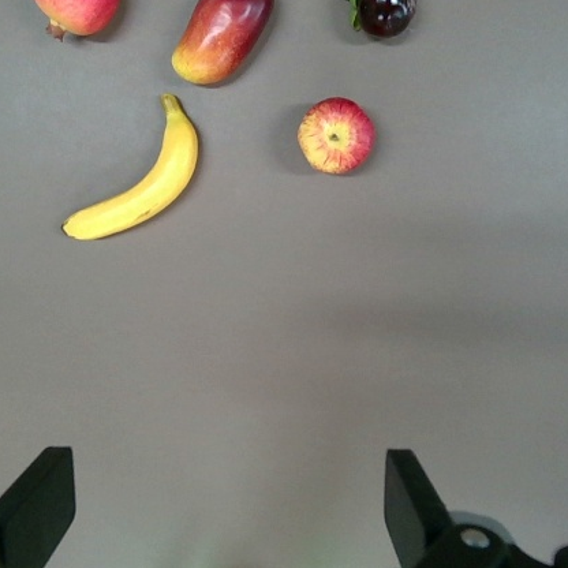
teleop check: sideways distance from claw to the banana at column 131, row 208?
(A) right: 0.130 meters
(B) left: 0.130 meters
B
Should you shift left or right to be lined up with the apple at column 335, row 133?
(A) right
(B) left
A
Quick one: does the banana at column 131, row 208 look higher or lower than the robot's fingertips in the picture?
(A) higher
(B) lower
A
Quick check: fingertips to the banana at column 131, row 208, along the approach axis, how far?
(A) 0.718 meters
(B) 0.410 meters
B
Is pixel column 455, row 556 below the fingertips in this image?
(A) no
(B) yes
B
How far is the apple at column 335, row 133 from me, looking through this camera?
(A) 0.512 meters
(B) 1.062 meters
A
